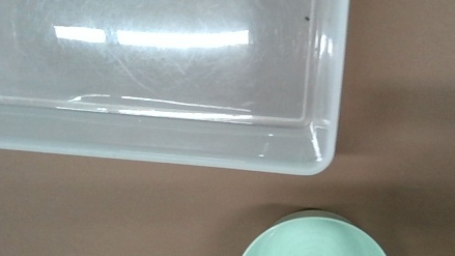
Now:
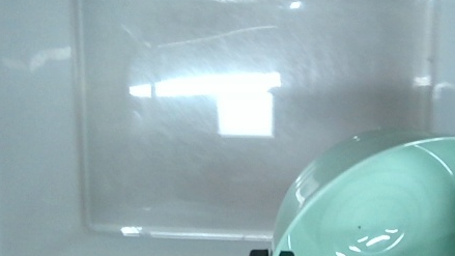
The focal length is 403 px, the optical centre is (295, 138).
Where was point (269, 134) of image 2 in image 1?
out of view
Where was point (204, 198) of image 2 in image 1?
[73, 65]
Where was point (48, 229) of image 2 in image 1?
out of view
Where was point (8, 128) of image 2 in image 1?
out of view
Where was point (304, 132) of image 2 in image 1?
out of view
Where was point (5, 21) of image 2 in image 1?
out of view
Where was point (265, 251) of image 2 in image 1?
on the gripper
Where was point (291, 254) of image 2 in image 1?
on the gripper
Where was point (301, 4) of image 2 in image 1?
out of view
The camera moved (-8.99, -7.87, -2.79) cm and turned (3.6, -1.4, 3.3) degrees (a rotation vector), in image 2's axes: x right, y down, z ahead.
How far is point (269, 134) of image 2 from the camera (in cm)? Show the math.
Same point in image 1: out of view, so can't triangulate
Estimated depth: about 33.7 cm
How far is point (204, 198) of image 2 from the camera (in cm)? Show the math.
Same point in image 1: (73, 65)
Lens distortion: small
Without the rotation = (73, 65) rotated by (-3.6, 1.4, -3.3) degrees = (84, 104)
Parallax in x = 84 - 204 = -120 px
Pixels from centre = 84 - 295 = -211 px
Depth = (focal length * move right - pixels from centre * move ahead) / parallax = (403 * (-8.99) - (-211) * (-2.79)) / (-120) = (-3622.97 - 588.69) / (-120) = -4211.66 / (-120) = 35.1 cm
